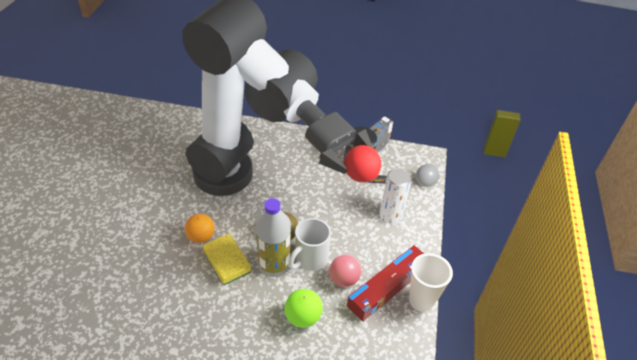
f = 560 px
(1) How far off is the mug near <310, 253> from whoever took this picture?
(1) 219.3 cm
(2) 113.8 cm
Solution: (2) 113.8 cm
(2) How far is the ball near <427, 175> from where the picture was taken?
(1) 270.1 cm
(2) 132.6 cm
Solution: (2) 132.6 cm
(3) Say how far the mug near <310, 253> is from the ball near <427, 175>.
(1) 61.9 cm
(2) 103.8 cm
(3) 173.9 cm
(4) 37.0 cm
Solution: (4) 37.0 cm
